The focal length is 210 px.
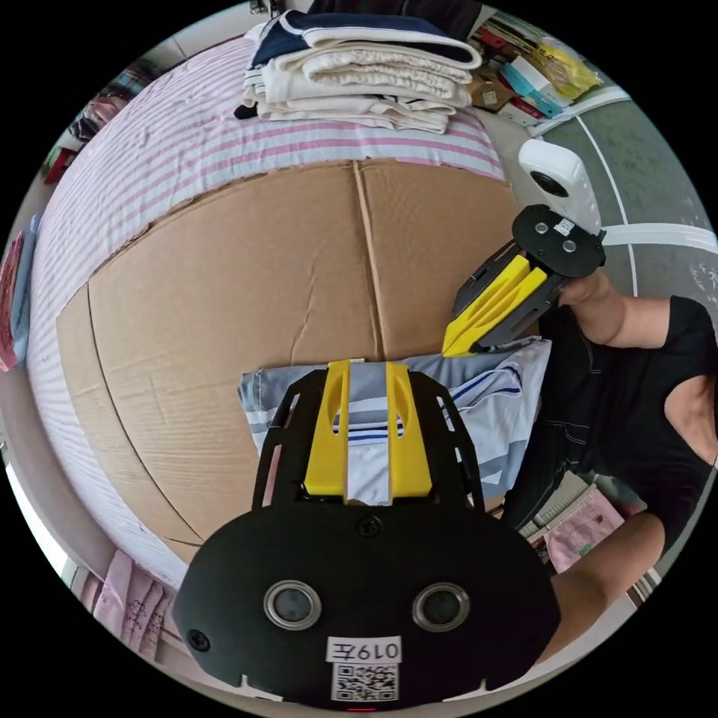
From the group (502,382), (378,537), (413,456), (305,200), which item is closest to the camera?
(378,537)

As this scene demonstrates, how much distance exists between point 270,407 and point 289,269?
17.5 cm

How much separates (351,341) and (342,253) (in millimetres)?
108

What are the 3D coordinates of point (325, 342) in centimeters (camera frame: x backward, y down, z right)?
(-25.8, -2.9, -4.6)

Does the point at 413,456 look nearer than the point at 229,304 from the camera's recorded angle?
Yes

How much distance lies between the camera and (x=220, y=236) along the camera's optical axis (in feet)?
0.665

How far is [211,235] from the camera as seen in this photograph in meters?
0.200

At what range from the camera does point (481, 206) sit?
0.766ft

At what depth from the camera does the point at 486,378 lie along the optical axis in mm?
268

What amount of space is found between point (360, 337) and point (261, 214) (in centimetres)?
20.4

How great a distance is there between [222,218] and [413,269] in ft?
0.854

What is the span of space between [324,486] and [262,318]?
0.762 ft

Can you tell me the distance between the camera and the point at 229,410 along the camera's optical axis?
0.265 m

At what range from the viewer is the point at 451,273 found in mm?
255

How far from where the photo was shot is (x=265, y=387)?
0.812ft

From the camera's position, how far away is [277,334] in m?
0.248

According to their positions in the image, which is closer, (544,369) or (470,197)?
(470,197)

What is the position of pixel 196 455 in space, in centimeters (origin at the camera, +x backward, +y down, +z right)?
(-27.9, 15.9, -29.3)

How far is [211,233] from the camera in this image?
0.653 feet

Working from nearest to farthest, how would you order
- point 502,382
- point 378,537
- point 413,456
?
1. point 378,537
2. point 413,456
3. point 502,382

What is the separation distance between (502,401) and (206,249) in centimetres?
50.1

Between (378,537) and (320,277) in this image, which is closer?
(378,537)

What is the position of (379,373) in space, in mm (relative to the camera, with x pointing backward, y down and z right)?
(-261, 10, 20)
